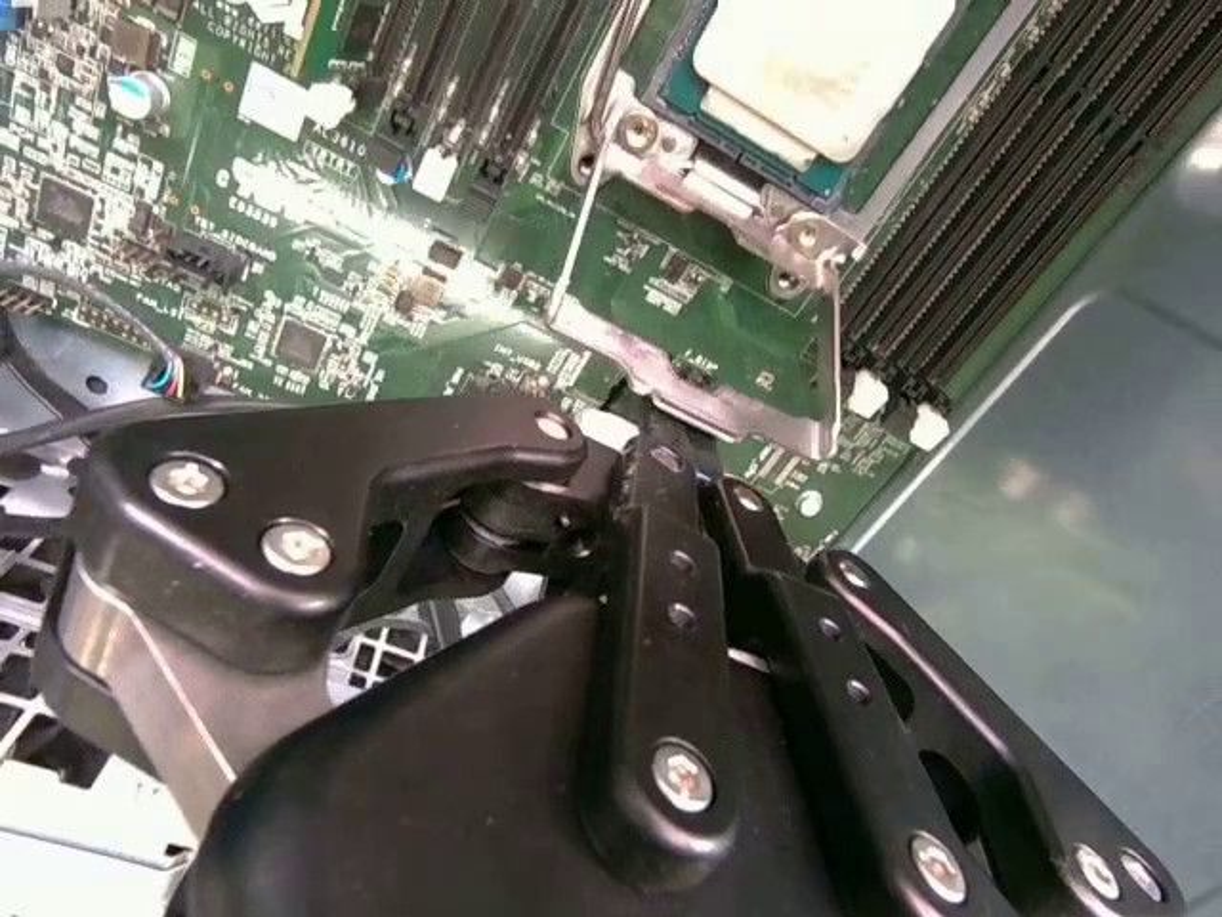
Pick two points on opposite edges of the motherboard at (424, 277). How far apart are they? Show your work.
Physical size ≈ 24.4 cm
Endpoints: (77, 277), (1062, 277)
Size in pixels = 1062 − 77 = 985 px
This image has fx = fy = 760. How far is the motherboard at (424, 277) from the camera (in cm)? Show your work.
Distance from the camera = focal length × physical size ÷ size in pixels = 760 × 24.4 ÷ 985 = 18.8 cm
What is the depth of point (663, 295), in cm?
18.9
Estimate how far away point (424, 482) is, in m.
0.092
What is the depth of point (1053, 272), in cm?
18.9
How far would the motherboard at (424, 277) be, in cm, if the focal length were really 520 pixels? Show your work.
Distance from the camera = focal length × physical size ÷ size in pixels = 520 × 24.4 ÷ 985 = 12.9 cm
